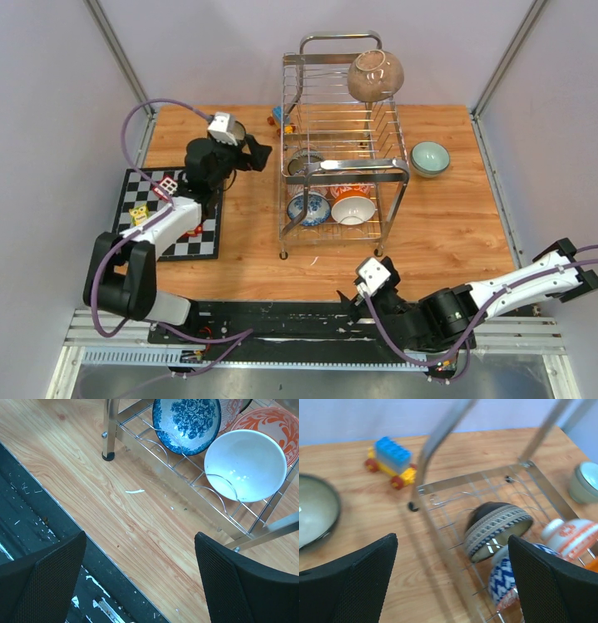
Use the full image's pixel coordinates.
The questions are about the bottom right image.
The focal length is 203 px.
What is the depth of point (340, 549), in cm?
31.5
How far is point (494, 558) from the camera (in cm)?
28.8
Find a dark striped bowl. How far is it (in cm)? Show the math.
Pixel: (496, 527)
Edges: (464, 545), (520, 507)
Size in pixels = √((520 - 464)² + (545 - 507)²) = 68 px
Real size ≈ 9.4 cm
Depth = focal length · real size / size in pixels = 203 · 9.4 / 68 = 28.1 cm
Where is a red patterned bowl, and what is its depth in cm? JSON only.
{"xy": [574, 536], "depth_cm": 29.3}
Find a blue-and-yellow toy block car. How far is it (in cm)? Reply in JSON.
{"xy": [390, 462], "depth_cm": 37.7}
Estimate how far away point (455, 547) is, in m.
0.373
